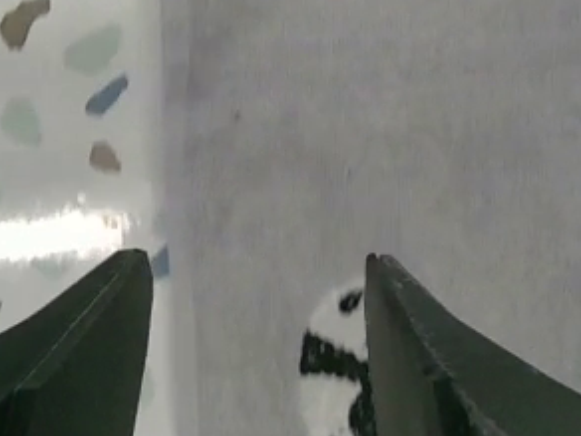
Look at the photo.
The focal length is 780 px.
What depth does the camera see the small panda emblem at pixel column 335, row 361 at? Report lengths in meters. 0.272
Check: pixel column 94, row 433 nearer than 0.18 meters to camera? Yes
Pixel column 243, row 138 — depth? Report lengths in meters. 0.248
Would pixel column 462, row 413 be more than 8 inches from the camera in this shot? No
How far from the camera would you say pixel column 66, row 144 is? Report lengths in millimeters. 244
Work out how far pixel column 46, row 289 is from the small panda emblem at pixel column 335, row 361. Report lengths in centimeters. 10.0
